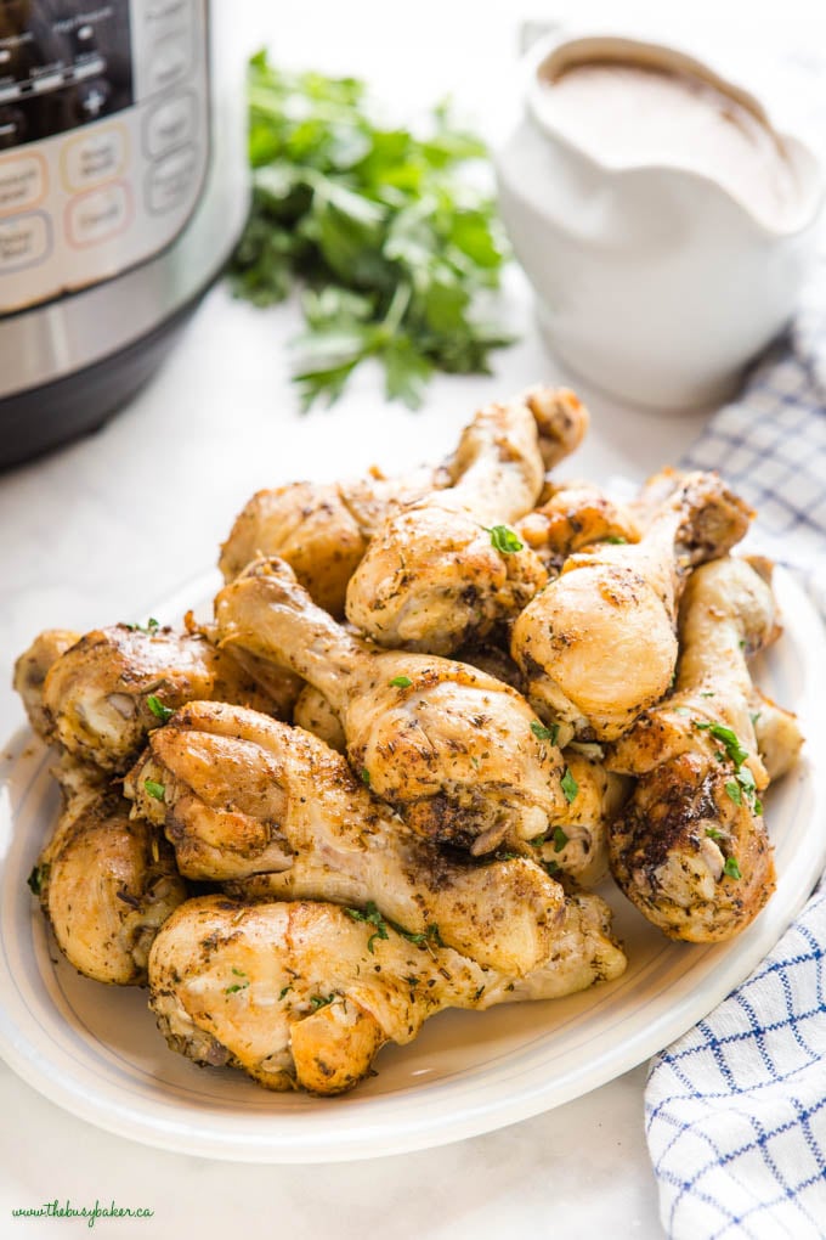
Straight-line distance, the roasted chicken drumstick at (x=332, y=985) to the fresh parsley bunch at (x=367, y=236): 39 cm.
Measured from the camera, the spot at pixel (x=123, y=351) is 68 cm away.
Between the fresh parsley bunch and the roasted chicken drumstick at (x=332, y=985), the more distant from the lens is the fresh parsley bunch.
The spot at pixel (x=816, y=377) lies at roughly 73 cm from the camera.
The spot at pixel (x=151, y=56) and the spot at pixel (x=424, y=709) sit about 25 cm from each other.
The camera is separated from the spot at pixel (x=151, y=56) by 64 cm.
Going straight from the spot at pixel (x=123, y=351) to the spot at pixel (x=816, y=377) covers 24 cm.
